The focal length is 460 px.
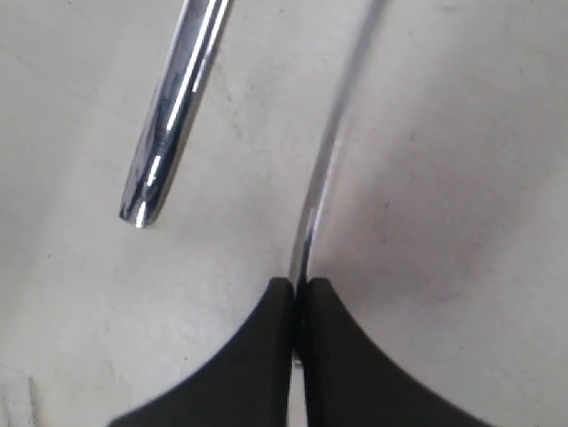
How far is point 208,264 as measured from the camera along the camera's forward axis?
13.7 centimetres

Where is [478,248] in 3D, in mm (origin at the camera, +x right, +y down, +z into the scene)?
(52, 9, 124)

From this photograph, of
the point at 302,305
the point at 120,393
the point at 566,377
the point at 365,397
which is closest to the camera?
the point at 365,397

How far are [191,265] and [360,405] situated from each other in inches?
3.32

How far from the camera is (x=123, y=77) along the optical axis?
12.8cm

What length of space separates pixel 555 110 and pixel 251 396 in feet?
0.332

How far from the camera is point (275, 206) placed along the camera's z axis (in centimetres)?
13.0

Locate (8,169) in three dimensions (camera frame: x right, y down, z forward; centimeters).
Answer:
(-8.3, -1.3, 14.0)

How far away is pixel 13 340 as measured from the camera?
0.153m

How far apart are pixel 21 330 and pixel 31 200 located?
0.044 meters

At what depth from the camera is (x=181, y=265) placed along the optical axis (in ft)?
0.454

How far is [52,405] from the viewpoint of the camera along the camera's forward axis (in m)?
0.156

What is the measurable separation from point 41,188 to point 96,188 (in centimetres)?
1.8

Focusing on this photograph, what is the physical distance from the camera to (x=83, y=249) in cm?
14.2

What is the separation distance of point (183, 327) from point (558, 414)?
0.363ft

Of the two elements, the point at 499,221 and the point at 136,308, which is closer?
the point at 499,221

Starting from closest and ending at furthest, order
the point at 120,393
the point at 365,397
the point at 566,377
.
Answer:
the point at 365,397
the point at 566,377
the point at 120,393

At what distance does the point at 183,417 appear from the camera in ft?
0.191

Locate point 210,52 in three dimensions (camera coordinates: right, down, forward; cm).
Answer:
(-2.0, -4.4, 12.3)

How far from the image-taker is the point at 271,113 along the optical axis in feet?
0.409

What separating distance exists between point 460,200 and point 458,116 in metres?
0.022

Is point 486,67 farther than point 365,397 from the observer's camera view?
Yes

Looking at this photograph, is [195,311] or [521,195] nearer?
[521,195]
